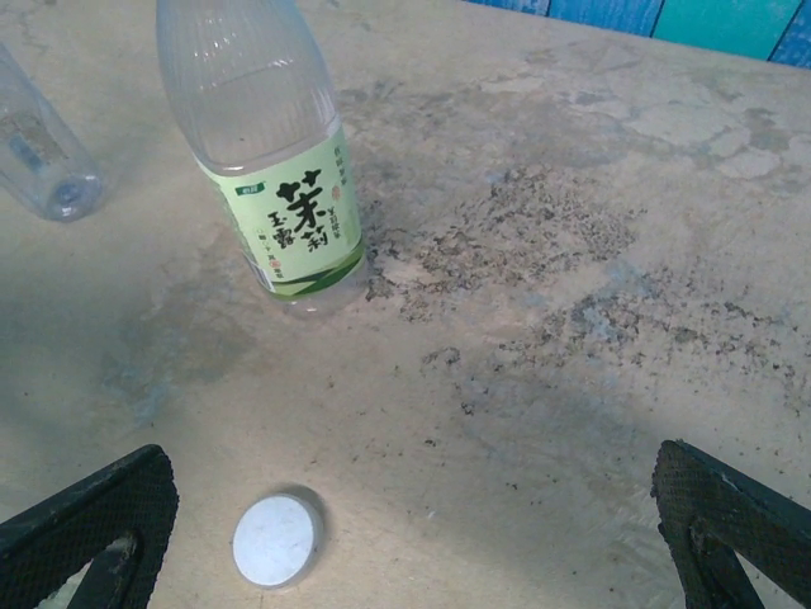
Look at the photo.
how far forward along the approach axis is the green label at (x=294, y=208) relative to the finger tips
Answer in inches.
Around 5.5in to go.
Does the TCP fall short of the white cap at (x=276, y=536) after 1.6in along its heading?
yes
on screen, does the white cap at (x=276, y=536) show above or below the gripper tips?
In the picture, the white cap at (x=276, y=536) is below the gripper tips.
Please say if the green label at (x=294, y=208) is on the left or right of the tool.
Left, that's it.
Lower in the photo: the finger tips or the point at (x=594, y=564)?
In the photo, the point at (x=594, y=564) appears lower than the finger tips.
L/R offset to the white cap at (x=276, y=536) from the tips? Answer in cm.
Estimate: 6.0cm left.
